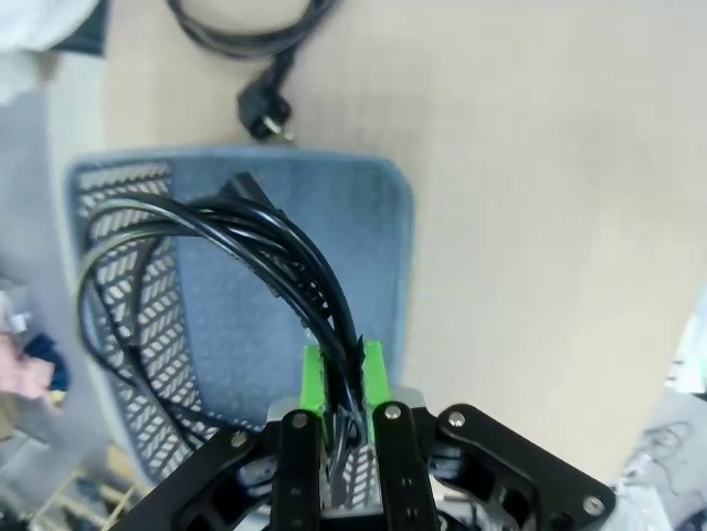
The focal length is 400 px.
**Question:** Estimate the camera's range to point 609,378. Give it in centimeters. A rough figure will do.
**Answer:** around 33 cm

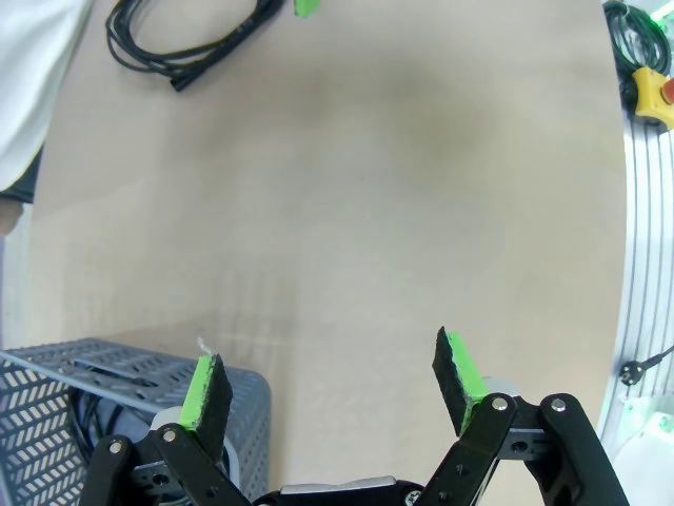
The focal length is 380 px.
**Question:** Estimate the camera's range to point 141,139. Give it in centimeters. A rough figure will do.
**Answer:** around 31 cm

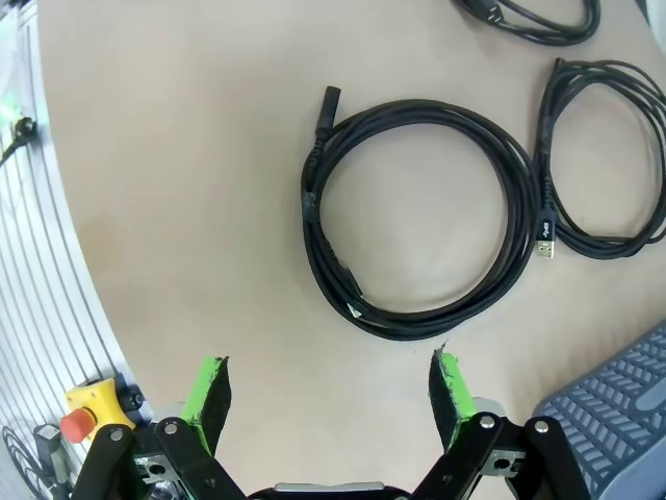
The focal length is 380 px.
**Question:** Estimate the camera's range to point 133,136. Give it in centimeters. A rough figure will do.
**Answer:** around 26 cm

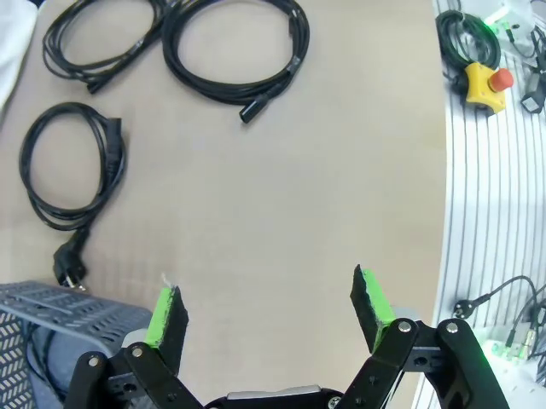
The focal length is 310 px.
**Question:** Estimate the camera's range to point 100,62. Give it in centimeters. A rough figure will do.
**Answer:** around 29 cm

